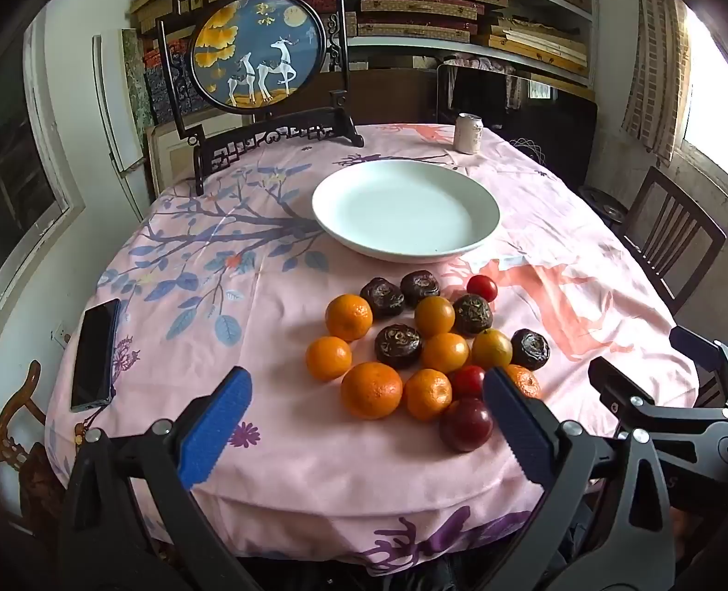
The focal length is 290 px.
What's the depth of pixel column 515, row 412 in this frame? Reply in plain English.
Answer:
Seen from the camera, pixel column 515, row 412 lies at a depth of 81 mm.
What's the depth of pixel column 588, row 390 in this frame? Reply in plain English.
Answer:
Seen from the camera, pixel column 588, row 390 lies at a depth of 191 mm.
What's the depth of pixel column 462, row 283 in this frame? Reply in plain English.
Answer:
Seen from the camera, pixel column 462, row 283 lies at a depth of 296 mm.
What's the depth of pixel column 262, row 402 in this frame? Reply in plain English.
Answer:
Seen from the camera, pixel column 262, row 402 lies at a depth of 212 mm.
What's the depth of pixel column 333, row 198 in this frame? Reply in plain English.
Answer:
Seen from the camera, pixel column 333, row 198 lies at a depth of 386 mm.
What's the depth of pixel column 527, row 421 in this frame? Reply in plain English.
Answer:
Seen from the camera, pixel column 527, row 421 lies at a depth of 72 mm.
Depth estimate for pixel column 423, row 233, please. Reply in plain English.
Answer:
Seen from the camera, pixel column 423, row 233 lies at a depth of 347 mm.
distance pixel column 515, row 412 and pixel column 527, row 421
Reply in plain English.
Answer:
The distance separating pixel column 515, row 412 and pixel column 527, row 421 is roughly 9 mm.
